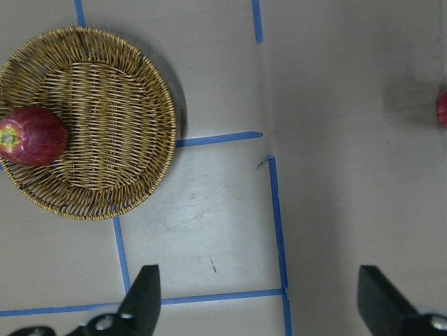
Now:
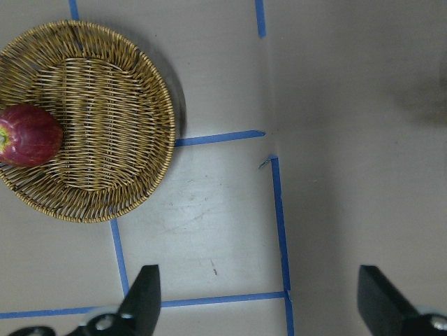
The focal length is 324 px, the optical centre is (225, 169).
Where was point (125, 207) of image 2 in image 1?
[127, 205]
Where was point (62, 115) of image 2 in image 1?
[68, 116]
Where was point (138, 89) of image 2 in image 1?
[141, 92]
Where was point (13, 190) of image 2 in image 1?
[20, 188]
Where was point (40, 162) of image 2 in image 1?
[47, 161]
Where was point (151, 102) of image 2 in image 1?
[153, 104]
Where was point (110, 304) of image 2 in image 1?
[111, 301]
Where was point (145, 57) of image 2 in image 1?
[148, 61]
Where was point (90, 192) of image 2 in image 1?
[94, 191]
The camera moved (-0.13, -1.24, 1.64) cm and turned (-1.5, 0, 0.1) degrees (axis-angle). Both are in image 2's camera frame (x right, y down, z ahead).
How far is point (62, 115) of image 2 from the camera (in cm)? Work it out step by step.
In image 1: (68, 116)
Lens distortion: small
Corrected for the turn = (68, 116) rotated by (1.5, 0, -0.1) degrees = (67, 108)
Shift in y = 108 - 115 = -7 px, too small to triangulate
Depth ≈ 43.8 cm
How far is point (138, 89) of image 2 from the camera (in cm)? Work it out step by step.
In image 1: (141, 92)
Lens distortion: small
Corrected for the turn = (141, 92) rotated by (1.5, 0, -0.1) degrees = (140, 83)
Shift in y = 83 - 89 = -6 px, too small to triangulate
Depth ≈ 42.9 cm
